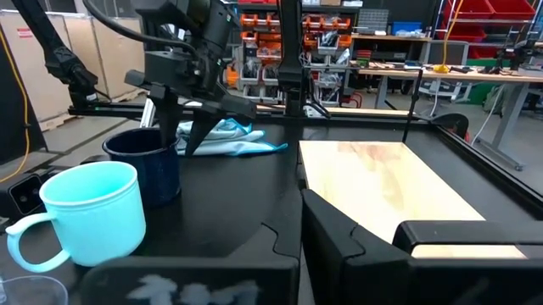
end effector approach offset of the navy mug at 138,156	22.9 cm
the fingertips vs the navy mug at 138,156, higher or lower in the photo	lower
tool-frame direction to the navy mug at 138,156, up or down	down
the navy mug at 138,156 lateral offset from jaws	18.1 cm to the left
